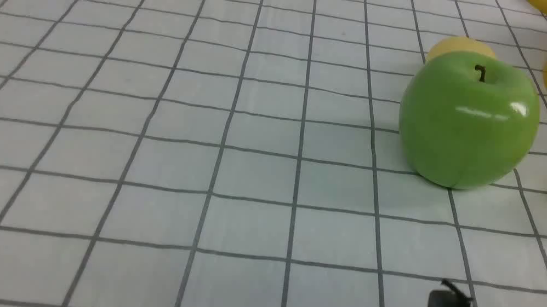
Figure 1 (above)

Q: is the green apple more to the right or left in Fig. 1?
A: Right.
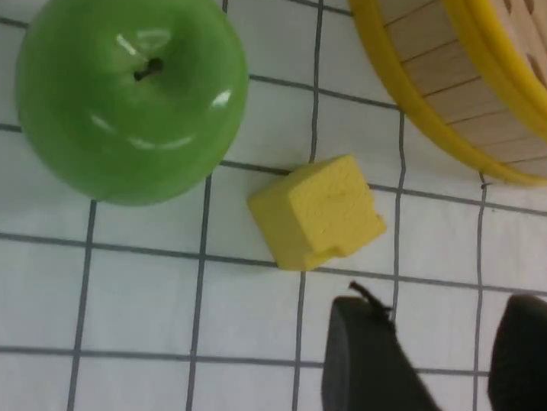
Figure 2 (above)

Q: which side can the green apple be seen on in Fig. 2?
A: Left.
